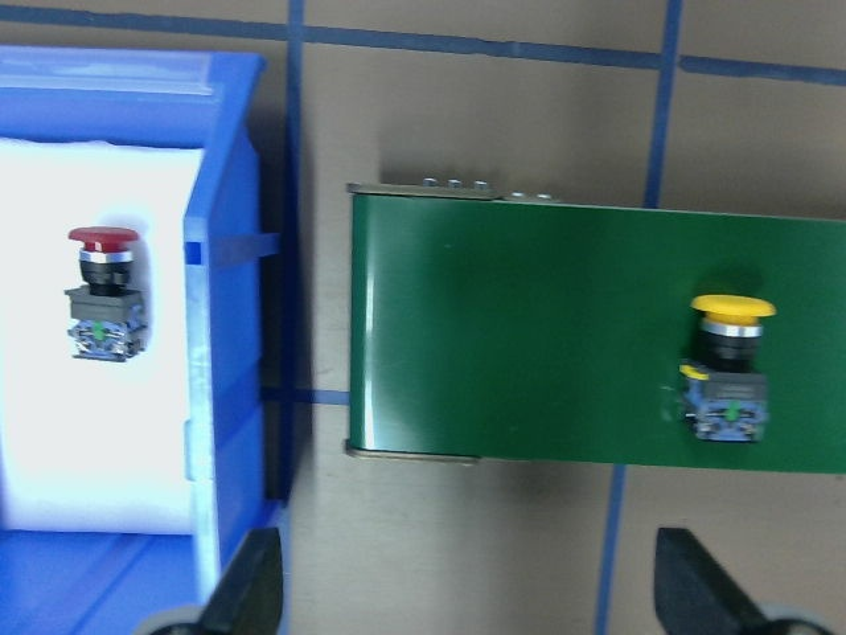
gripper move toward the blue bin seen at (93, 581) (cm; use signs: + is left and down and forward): [22, 12, 19]
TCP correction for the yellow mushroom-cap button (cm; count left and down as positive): [-15, -4]
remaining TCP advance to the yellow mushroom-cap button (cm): 19
